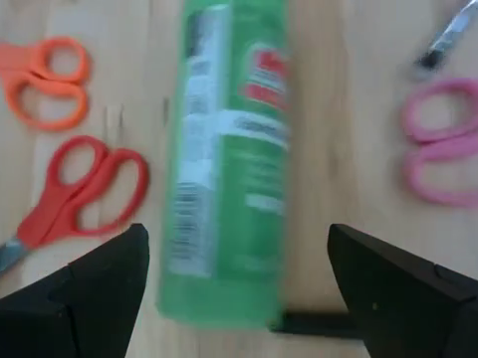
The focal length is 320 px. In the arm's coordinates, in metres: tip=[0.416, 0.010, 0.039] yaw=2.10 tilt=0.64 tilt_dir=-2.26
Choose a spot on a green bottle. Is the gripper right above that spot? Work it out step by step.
Green bottle: at (223, 233)
Where the gripper would land: (245, 238)
Gap right in the picture ≈ -0.007 m
Gap up in the picture ≈ 0.002 m
Picture right, in the arm's axes = (cos(yaw), sin(yaw)) = (cos(2.10), sin(2.10)) = (-0.505, 0.863)
Picture up, in the arm's axes = (-sin(yaw), cos(yaw)) = (-0.863, -0.505)
Move = gap right × picture right + gap up × picture up = -0.007 × (-0.505, 0.863) + 0.002 × (-0.863, -0.505) = (0.002, -0.007) m
New position = tip + move = (0.416, 0.010) + (0.002, -0.007) = (0.418, 0.003) m
Distance to move = √(0.002² + (-0.007)²) = 0.007 m
Lined up (within 0.02 m)? 0.007 < 0.02, so yes
